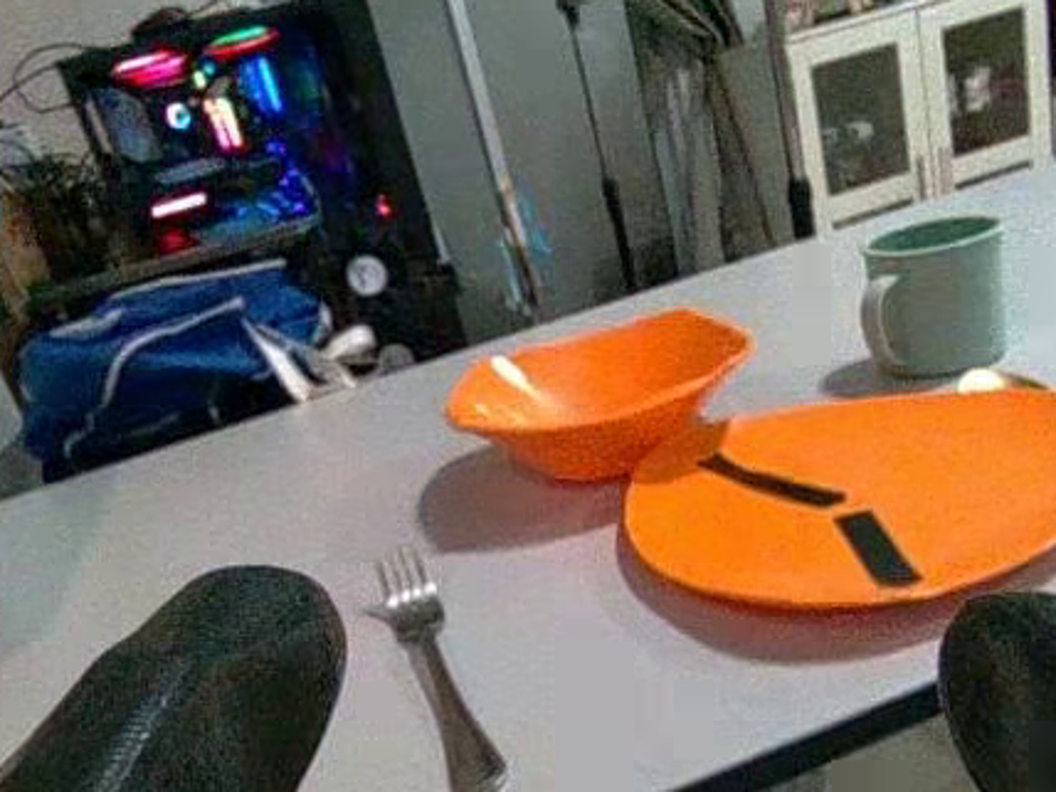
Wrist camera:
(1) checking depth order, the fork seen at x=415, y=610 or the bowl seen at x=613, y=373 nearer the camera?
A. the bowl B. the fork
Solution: B.
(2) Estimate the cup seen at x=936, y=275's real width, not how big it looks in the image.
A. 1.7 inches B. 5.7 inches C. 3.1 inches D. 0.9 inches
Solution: C.
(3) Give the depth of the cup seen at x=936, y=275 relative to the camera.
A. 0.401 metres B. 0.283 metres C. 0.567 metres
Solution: C.
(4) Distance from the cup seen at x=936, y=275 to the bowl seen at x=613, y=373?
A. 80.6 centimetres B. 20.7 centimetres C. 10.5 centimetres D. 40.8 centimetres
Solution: B.
